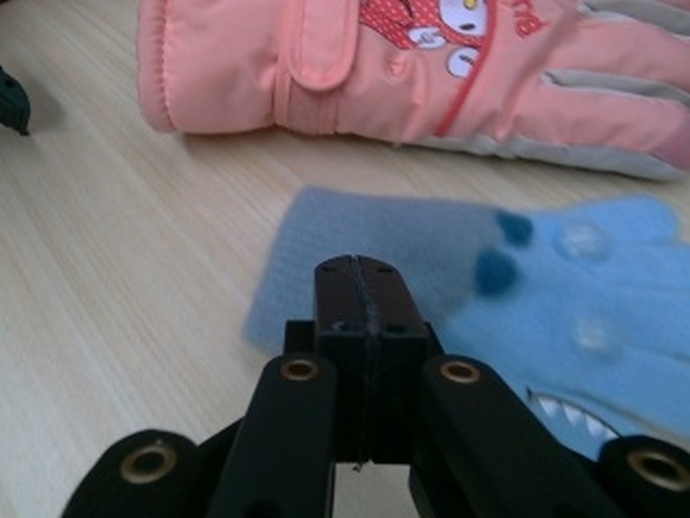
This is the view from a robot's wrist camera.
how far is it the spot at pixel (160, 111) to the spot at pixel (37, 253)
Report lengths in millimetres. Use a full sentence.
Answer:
The actual distance between the spot at pixel (160, 111) and the spot at pixel (37, 253) is close to 65 millimetres.
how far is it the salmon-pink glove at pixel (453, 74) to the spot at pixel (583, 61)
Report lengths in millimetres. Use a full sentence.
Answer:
The actual distance between the salmon-pink glove at pixel (453, 74) and the spot at pixel (583, 61) is close to 44 millimetres.
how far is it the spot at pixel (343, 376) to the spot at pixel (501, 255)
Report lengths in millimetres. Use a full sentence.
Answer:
The actual distance between the spot at pixel (343, 376) and the spot at pixel (501, 255) is close to 89 millimetres.
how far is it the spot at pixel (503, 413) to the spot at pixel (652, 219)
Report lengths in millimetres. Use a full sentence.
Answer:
The actual distance between the spot at pixel (503, 413) and the spot at pixel (652, 219) is close to 128 millimetres.
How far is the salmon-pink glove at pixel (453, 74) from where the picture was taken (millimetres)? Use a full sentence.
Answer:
The salmon-pink glove at pixel (453, 74) sits 153 millimetres from the camera.
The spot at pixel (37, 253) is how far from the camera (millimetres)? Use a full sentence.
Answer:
The distance from the camera to the spot at pixel (37, 253) comes out to 153 millimetres.
